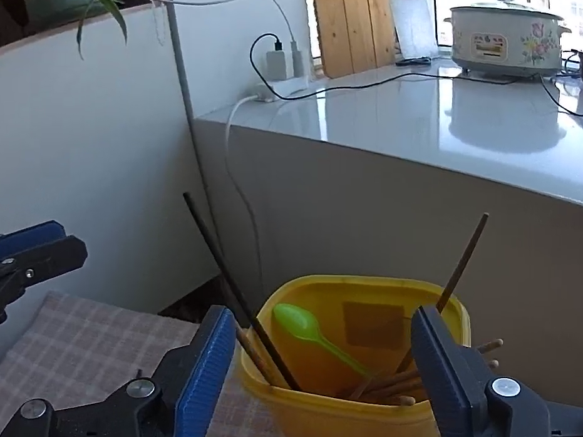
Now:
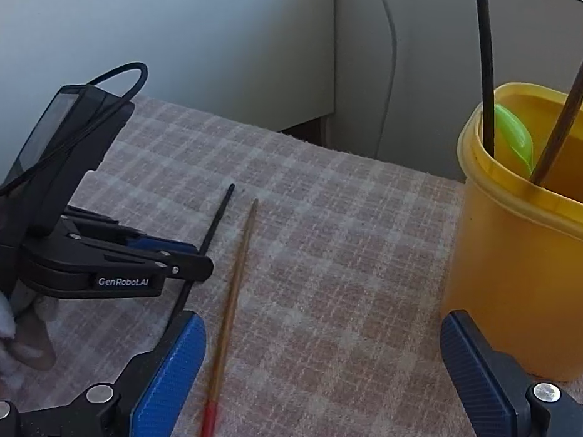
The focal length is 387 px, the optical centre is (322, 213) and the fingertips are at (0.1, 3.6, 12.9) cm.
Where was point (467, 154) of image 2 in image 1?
[237, 366]
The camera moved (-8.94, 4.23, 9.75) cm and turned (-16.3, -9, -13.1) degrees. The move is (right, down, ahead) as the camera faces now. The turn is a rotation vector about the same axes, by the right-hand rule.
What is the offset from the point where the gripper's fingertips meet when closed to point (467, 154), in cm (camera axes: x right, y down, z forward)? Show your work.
In image 1: (237, 366)
Lens distortion: too large to triangulate
Depth by eye ≈ 15.6 cm
Right of the camera ≈ 6.2 cm
Down from the camera ≈ -2.5 cm
Offset = (right, down, depth) − fingertips = (6.2, -2.5, 15.6) − (0.1, 3.6, 12.9) = (6.1, -6.1, 2.7) cm
Between the fingers? no
